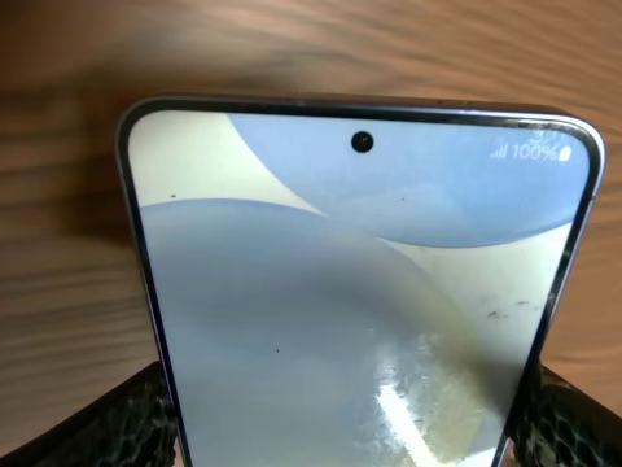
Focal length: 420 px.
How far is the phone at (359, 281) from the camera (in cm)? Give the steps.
Real size ≈ 7.4 cm
Endpoints: (144, 281), (564, 281)
Size in the image = 564 − 144 = 420 px
Depth = focal length × real size / size in the image = 420 × 7.4 / 420 = 7.4 cm
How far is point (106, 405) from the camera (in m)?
0.069
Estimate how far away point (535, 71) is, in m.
0.158
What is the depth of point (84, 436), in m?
0.061
